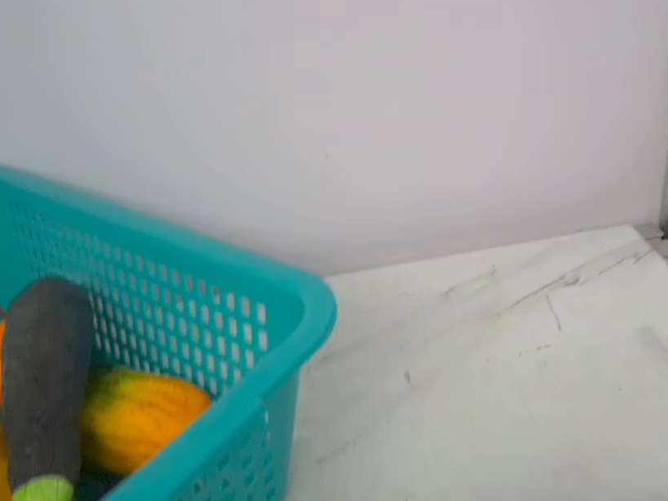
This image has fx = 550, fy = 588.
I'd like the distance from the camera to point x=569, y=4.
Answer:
38.1cm
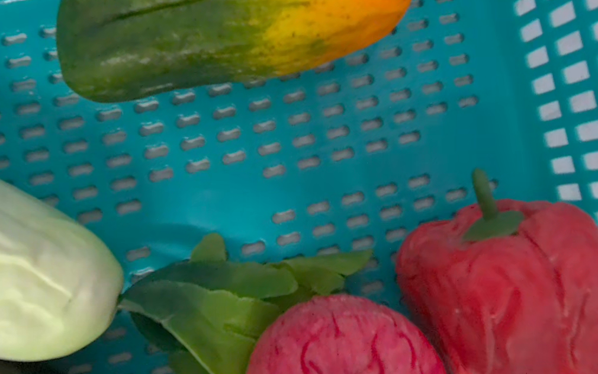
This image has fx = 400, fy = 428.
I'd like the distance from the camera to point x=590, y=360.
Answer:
12.1cm
